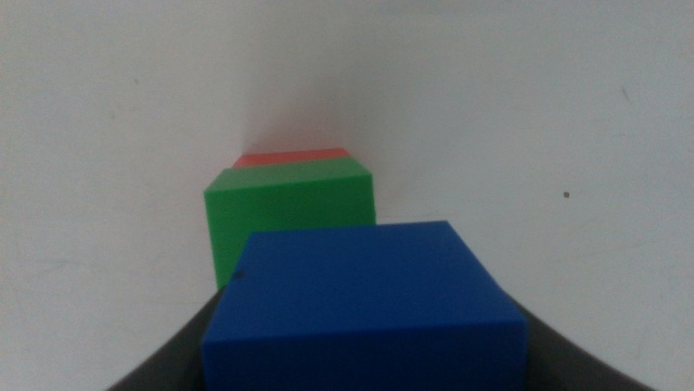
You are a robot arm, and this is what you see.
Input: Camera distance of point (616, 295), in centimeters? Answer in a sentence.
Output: The distance from the camera to point (616, 295) is 26.5 centimetres.
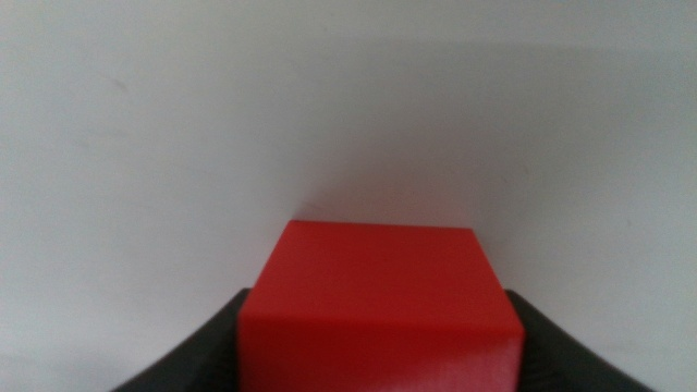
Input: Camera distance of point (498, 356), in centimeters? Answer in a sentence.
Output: The distance from the camera to point (498, 356) is 8.7 centimetres.
